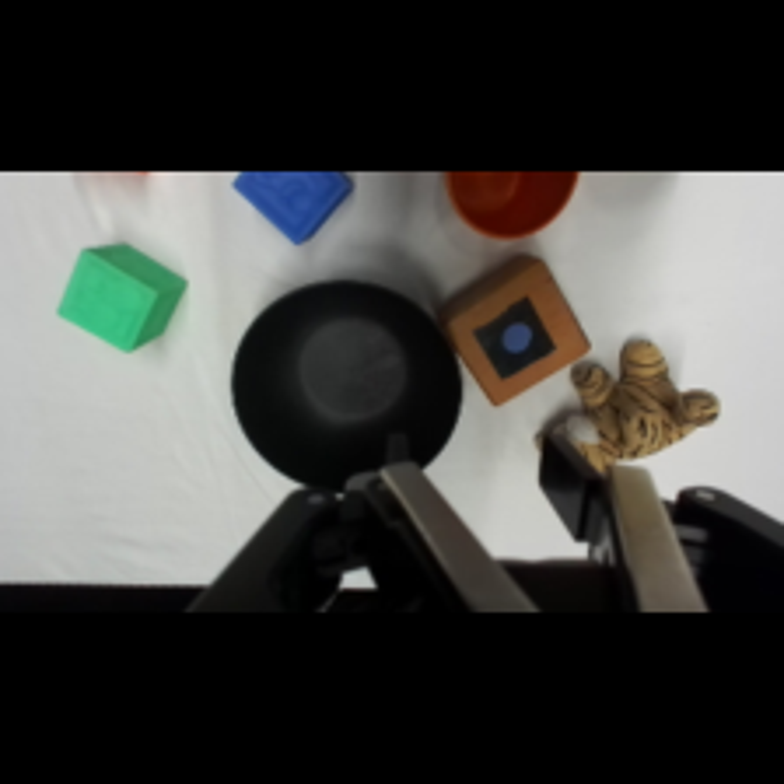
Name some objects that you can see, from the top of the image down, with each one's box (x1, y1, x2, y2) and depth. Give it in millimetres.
- blue block: [234, 172, 354, 245], 281 mm
- red bowl: [448, 172, 578, 242], 322 mm
- green block: [60, 245, 189, 354], 302 mm
- orange cube block: [441, 259, 592, 406], 327 mm
- black bowl: [234, 284, 462, 490], 378 mm
- tiger plush toy: [564, 343, 721, 476], 349 mm

